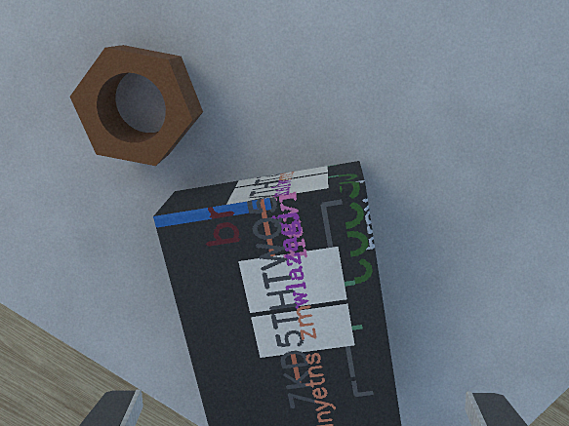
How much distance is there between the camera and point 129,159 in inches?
7.14

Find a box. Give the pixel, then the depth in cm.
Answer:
(284, 309), 18.1 cm

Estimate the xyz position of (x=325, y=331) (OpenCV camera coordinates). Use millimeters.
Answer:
(13, 36, 182)

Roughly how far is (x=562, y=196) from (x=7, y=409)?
1391mm

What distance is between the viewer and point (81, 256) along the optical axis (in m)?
0.211

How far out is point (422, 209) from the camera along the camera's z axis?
0.198 meters

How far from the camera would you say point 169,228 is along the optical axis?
0.175 meters

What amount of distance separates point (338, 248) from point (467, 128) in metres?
0.058

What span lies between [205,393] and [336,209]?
0.246 ft

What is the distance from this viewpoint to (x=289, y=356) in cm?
18.6

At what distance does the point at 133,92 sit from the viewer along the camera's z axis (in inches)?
7.56

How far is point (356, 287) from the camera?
0.581 ft

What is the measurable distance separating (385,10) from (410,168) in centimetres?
5.0

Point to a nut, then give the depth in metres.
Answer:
(106, 114), 0.184 metres

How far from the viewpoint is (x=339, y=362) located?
185mm

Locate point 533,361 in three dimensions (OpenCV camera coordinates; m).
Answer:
(0.089, 0.053, 0.213)
